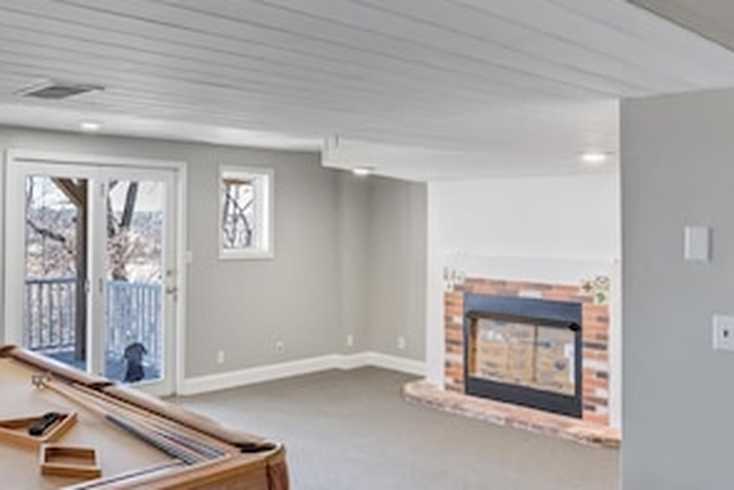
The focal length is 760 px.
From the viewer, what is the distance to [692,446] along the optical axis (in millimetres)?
2736

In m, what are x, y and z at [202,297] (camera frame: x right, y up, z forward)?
(-1.45, -0.45, 6.48)

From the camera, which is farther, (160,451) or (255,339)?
(255,339)

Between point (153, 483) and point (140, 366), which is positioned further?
point (140, 366)

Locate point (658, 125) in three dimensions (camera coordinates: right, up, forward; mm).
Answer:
(987, 420, 2766)

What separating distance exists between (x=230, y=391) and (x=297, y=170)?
7.11 ft

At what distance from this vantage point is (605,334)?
6.01 metres

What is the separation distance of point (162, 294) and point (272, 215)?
134cm

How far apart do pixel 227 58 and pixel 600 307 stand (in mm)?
4585

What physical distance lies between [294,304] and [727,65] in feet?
17.8

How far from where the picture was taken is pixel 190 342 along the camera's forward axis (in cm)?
640

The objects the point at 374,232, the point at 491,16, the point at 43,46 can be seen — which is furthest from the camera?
the point at 374,232

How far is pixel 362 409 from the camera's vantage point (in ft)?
20.4

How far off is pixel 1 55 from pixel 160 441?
1342 mm

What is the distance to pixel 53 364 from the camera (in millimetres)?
3508

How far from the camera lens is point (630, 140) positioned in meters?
2.83

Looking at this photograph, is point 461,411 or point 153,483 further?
point 461,411

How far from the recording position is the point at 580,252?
6.20 meters

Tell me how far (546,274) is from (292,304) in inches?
92.3

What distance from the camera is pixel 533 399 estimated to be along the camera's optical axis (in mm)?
6421

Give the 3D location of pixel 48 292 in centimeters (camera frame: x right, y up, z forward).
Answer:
(-250, -37, 566)

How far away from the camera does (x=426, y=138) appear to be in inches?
163

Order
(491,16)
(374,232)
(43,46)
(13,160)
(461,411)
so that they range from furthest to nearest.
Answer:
(374,232), (461,411), (13,160), (43,46), (491,16)
